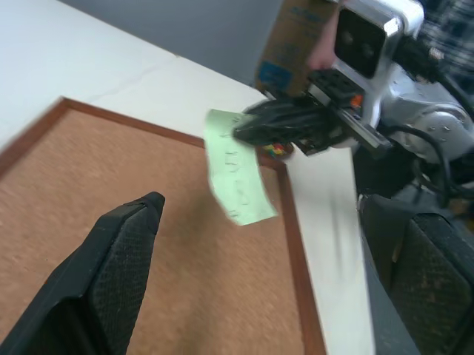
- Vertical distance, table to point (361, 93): 15.3 centimeters
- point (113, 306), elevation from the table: 13.3 centimeters
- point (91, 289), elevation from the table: 14.2 centimeters
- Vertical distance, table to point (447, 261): 16.7 centimeters
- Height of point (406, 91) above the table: 15.8 centimeters
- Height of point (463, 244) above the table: 17.0 centimeters
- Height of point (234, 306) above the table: 0.0 centimeters
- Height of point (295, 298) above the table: 0.0 centimeters
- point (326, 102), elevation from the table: 13.9 centimeters
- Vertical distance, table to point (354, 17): 19.6 centimeters
